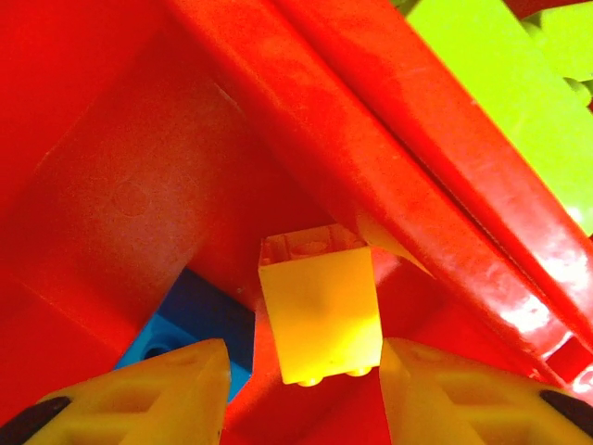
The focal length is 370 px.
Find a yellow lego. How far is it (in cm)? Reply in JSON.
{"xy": [320, 320], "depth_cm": 10.9}
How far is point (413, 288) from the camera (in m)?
0.14
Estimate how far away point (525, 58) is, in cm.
7.3
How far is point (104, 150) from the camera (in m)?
0.12
